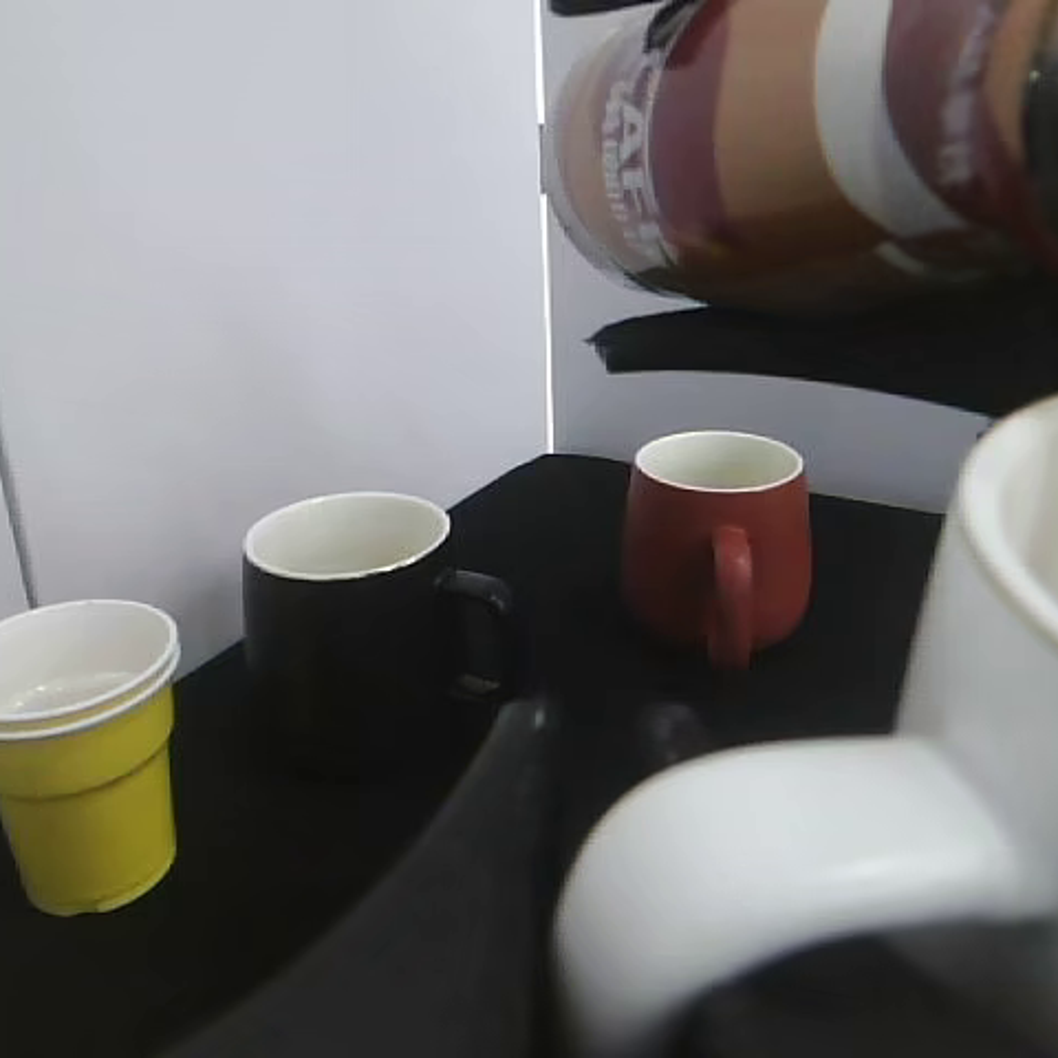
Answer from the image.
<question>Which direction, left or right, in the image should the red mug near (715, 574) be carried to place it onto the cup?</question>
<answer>left</answer>
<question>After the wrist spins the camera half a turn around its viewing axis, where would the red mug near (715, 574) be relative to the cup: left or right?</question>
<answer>left</answer>
